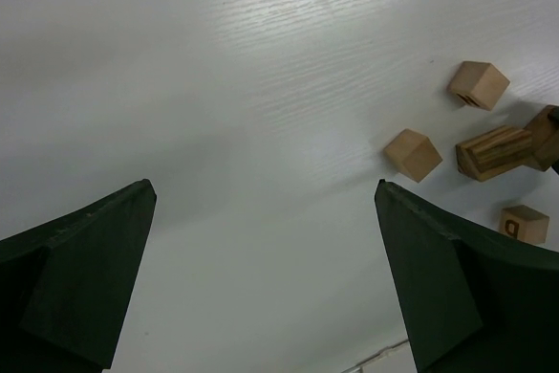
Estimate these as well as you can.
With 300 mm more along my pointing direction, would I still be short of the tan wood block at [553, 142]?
No

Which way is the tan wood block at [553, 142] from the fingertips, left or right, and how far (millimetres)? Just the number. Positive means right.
+265

